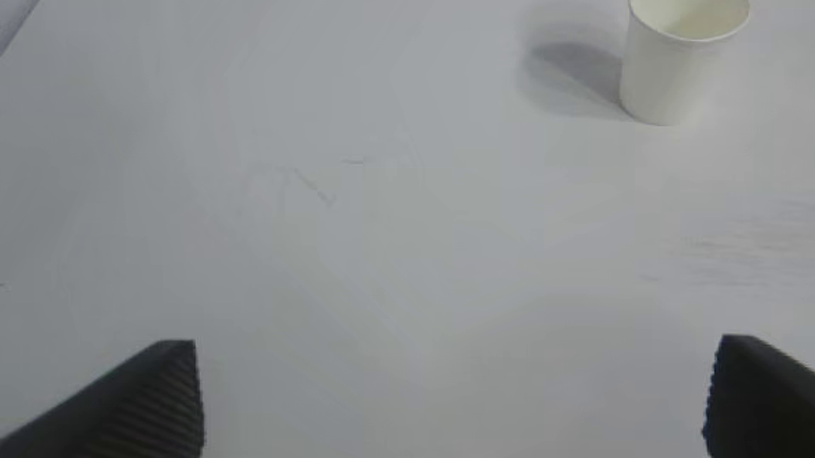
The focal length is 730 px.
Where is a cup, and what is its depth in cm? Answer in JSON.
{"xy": [688, 9], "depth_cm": 49.9}
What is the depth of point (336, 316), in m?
0.41
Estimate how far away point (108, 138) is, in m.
0.49
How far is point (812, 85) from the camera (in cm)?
52.9
